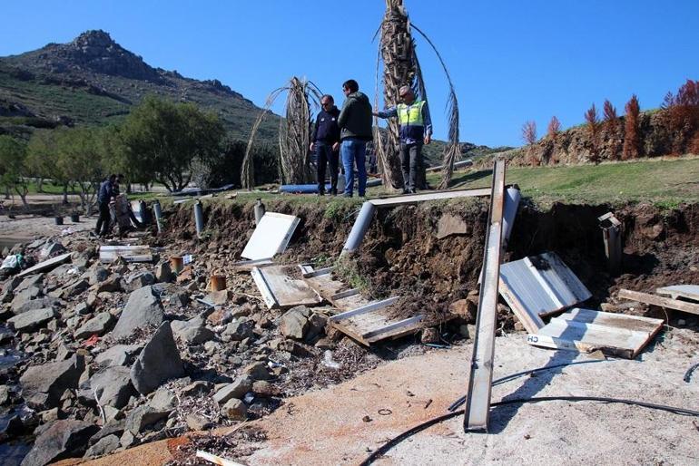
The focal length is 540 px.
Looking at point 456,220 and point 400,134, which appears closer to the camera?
point 456,220

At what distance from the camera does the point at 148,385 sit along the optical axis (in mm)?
5273

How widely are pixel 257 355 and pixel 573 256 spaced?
3.99m

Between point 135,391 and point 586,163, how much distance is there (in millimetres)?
11048

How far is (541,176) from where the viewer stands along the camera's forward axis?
11.3 metres

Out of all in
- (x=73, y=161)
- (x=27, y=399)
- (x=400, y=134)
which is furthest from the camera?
(x=73, y=161)

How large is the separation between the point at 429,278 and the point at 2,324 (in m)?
7.96

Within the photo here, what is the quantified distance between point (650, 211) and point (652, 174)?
323 centimetres

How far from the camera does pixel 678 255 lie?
20.1ft

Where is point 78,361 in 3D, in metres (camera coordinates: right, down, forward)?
(-3.19, 1.51, 6.36)

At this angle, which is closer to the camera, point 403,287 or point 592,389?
point 592,389

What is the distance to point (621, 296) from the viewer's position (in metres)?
5.89

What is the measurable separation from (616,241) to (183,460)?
5.14 metres

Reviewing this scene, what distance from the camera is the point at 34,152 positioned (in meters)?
31.3

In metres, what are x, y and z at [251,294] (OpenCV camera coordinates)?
(-1.38, 0.86, 7.58)

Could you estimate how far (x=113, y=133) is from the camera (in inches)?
1130

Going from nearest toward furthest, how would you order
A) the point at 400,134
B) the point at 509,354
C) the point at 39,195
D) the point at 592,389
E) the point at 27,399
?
the point at 592,389, the point at 509,354, the point at 27,399, the point at 400,134, the point at 39,195

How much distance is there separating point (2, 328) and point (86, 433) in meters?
5.83

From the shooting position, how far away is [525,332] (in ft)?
18.5

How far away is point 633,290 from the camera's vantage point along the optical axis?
593cm

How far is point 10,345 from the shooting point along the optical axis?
333 inches

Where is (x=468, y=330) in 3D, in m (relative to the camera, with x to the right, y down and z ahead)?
(1.29, 1.05, 5.82)

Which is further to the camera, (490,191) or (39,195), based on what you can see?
(39,195)
